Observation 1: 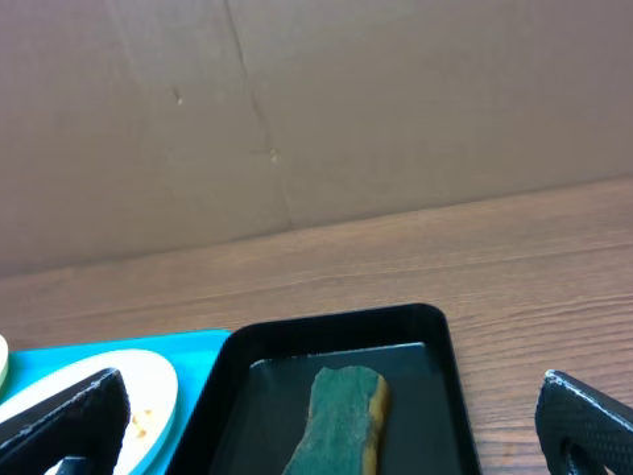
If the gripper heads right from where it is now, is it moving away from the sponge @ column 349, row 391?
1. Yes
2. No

2

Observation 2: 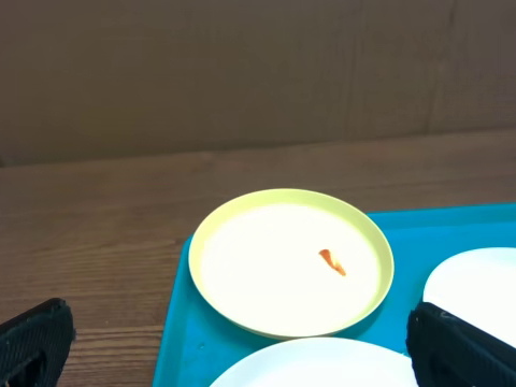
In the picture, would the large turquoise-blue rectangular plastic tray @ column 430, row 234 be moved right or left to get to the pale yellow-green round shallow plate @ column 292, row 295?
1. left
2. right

1

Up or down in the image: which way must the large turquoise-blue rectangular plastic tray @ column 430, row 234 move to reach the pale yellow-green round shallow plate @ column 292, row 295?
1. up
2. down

2

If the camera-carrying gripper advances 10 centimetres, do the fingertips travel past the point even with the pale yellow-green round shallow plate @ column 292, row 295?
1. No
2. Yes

1

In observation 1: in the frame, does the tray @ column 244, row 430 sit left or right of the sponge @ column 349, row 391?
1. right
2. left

2

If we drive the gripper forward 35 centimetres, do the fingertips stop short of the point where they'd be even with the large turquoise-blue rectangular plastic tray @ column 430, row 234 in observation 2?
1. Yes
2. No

2

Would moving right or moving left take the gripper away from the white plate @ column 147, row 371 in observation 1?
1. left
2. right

2

